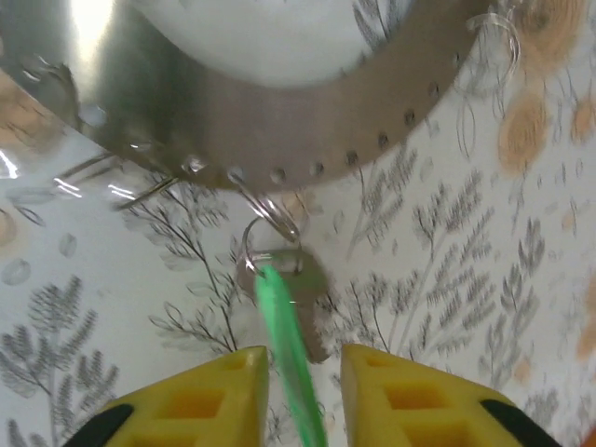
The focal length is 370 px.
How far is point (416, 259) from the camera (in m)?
0.137
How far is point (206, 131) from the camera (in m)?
0.090
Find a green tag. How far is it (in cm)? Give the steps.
Position in the image: (284, 345)
Edges: (275, 362), (306, 352)
Size in the image = √((306 − 275)² + (362 − 352)²) = 33 px
Actual size ≈ 1.0 cm
Distance from the camera = focal length × actual size / size in the image = 370 × 1.0 / 33 = 11.2 cm
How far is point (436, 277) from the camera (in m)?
0.146
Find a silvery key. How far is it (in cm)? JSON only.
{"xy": [316, 290], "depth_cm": 12.1}
